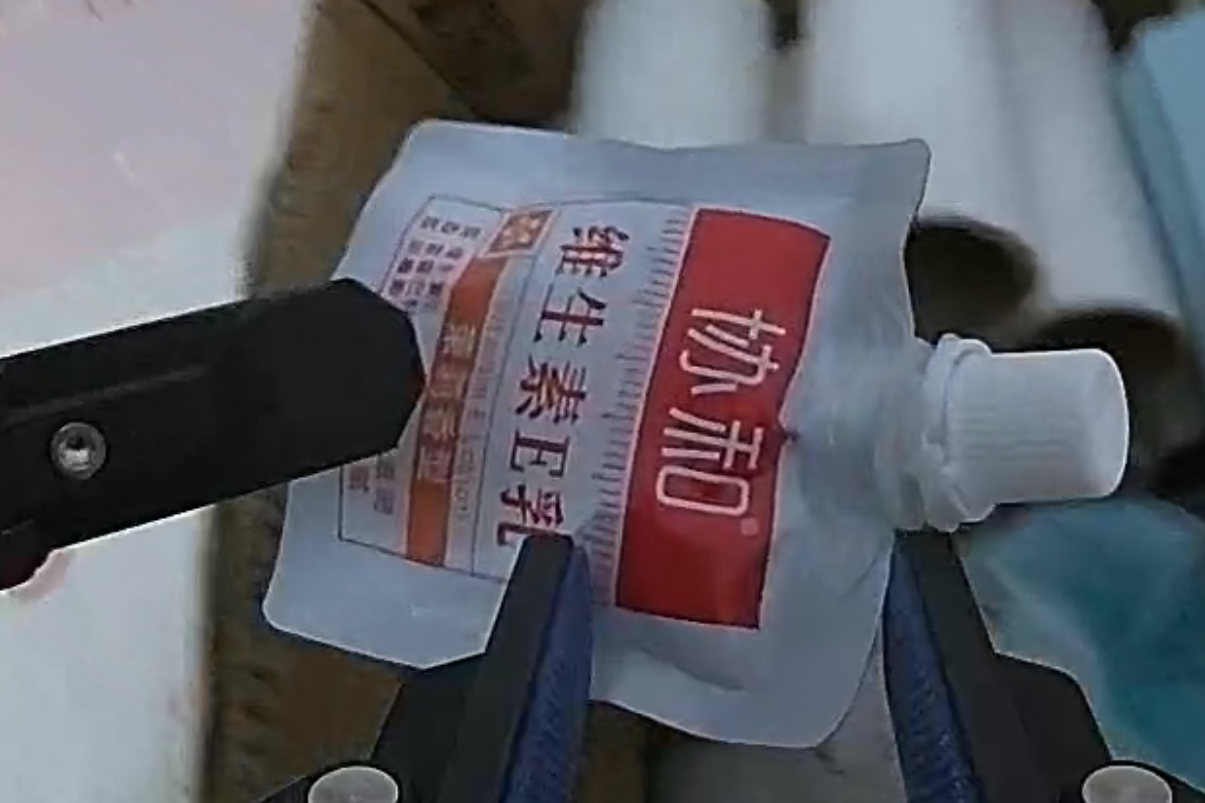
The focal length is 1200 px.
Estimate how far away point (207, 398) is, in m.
0.10
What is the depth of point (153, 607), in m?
0.43
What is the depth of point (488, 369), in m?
0.13
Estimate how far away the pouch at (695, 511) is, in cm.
14.3
